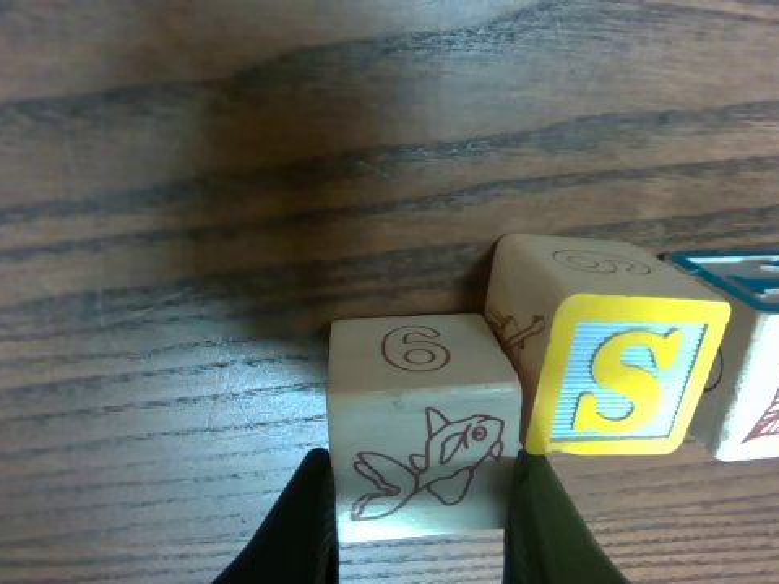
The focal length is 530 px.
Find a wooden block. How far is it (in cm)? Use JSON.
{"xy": [424, 388], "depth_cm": 8.1}
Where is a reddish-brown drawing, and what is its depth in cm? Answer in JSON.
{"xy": [464, 440], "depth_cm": 8.3}
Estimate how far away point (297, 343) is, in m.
0.106
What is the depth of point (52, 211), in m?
0.089
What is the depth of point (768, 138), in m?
0.103
